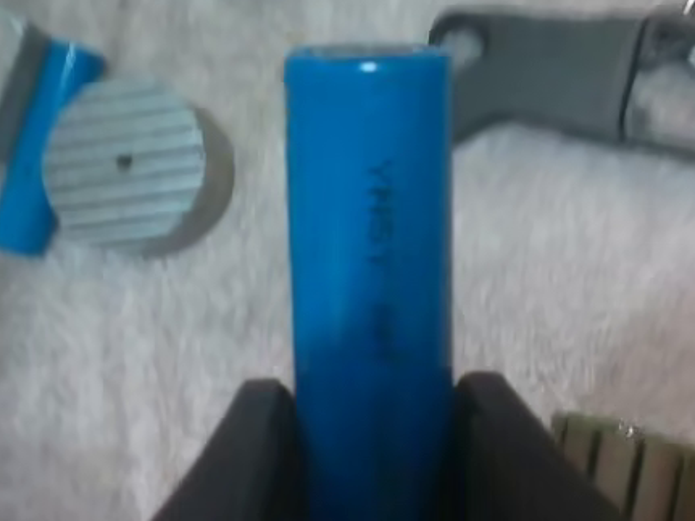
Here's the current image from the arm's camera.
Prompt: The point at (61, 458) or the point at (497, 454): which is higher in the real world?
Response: The point at (497, 454).

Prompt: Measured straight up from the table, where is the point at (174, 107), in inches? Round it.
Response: 1 inch.

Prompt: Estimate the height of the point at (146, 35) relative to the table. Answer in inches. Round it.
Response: 0 inches.

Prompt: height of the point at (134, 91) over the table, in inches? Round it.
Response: 1 inch.

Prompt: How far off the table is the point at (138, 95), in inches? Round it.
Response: 1 inch.

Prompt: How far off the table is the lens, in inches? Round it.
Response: 11 inches.

